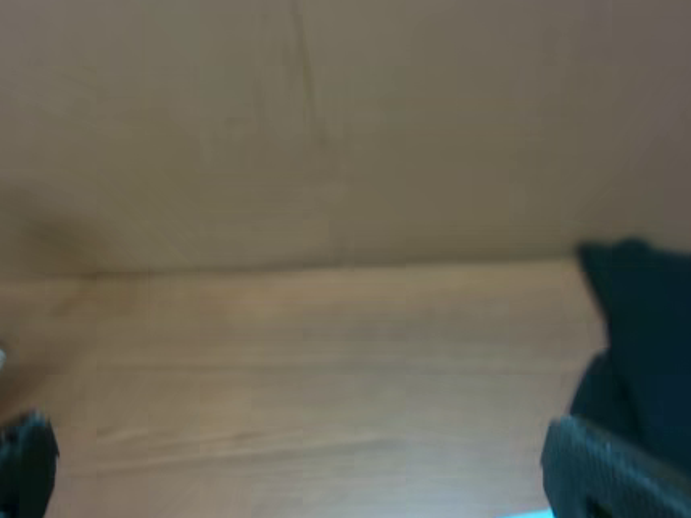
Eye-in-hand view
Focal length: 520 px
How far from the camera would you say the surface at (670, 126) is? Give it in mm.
590 millimeters
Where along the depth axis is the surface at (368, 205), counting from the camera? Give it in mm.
690 millimeters
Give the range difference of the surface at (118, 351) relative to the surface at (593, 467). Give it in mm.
631 millimeters
